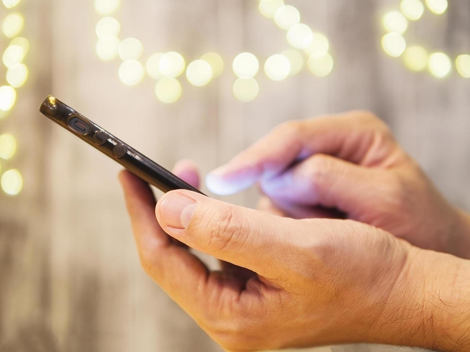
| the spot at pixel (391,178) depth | 0.297 m |
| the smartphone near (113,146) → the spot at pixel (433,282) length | 0.185 m |
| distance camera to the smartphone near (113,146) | 0.213 m |
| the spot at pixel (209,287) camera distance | 0.228 m |
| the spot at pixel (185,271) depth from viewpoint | 0.234 m |
